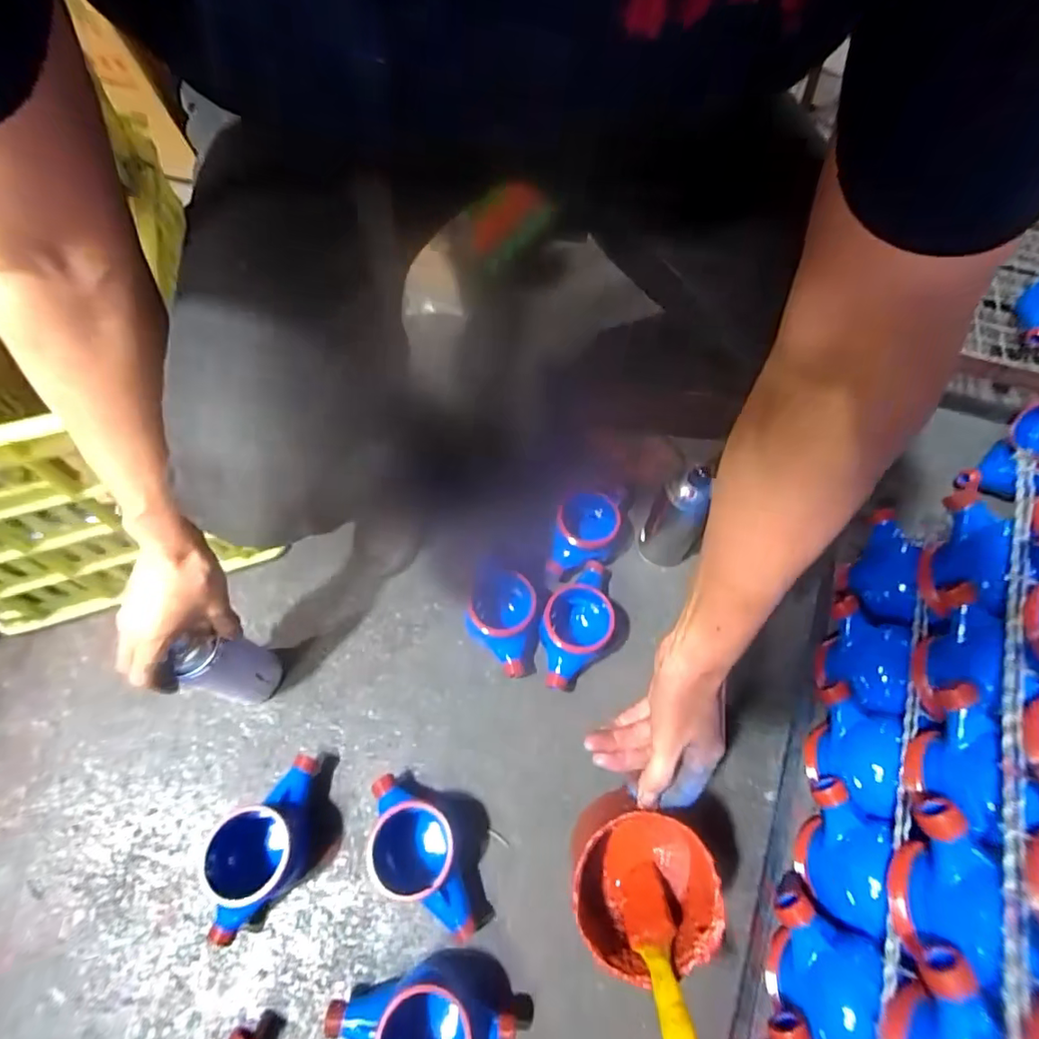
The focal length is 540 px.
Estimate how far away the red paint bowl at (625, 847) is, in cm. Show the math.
Endpoints: (625, 790), (626, 982)
Actual size ≈ 15.4 cm
Apparent size = √((626 - 625)² + (982 - 790)²) = 192 px
Distance from the camera = focal length · actual size / apparent size = 540 · 15.4 / 192 = 43.3 cm
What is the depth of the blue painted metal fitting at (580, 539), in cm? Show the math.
Endpoints: (574, 493), (573, 573)
Actual size ≈ 10.5 cm
Apparent size = √((574 - 573)² + (573 - 493)²) = 80 px
Distance from the camera = focal length · actual size / apparent size = 540 · 10.5 / 80 = 70.9 cm
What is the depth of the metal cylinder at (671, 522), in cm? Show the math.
Endpoints: (703, 465), (658, 566)
Actual size ≈ 13.8 cm
Apparent size = √((703 - 658)² + (566 - 465)²) = 111 px
Distance from the camera = focal length · actual size / apparent size = 540 · 13.8 / 111 = 67.1 cm
